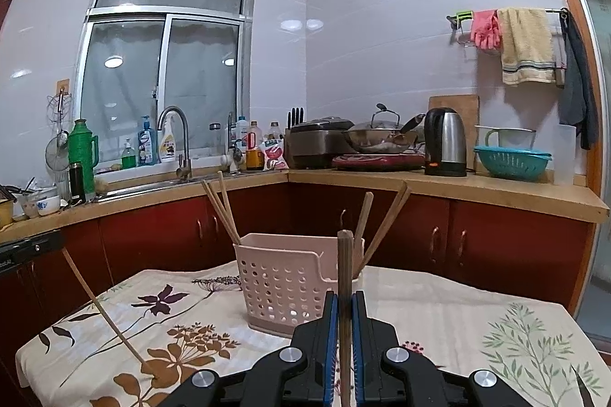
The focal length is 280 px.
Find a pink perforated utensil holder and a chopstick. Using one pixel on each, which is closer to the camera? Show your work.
Pink perforated utensil holder: at (287, 273), depth ≈ 37.1 cm
Chopstick: at (404, 192), depth ≈ 32.4 cm
Comparison: 32.4 < 37.1
Answer: chopstick
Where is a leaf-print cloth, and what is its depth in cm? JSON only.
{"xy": [462, 326], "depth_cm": 41.1}
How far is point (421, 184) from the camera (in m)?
0.736
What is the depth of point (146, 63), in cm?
113.3
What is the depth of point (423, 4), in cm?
106.1
